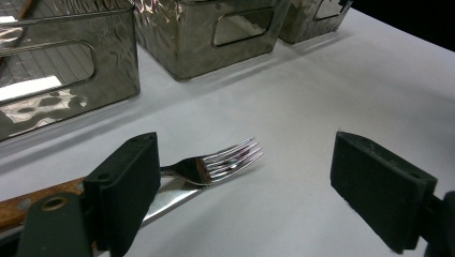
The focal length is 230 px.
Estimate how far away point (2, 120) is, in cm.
14.4
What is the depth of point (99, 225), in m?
0.065
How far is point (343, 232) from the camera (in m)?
0.156
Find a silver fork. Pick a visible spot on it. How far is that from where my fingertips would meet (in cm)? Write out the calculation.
Where the fingertips would meet: at (247, 144), depth ≈ 11.4 cm
Silver fork: at (225, 161), depth ≈ 17.6 cm
Ahead = object depth - fingertip depth = 17.6 - 11.4 = 6.2 cm
Right of the fingertips ≈ -1.1 cm
Down from the fingertips ≈ 1.7 cm
Straight-line distance = sqrt(ahead^2 + right^2 + down^2) = sqrt(6.2^2 + (-1.1)^2 + 1.7^2) = 6.5 cm
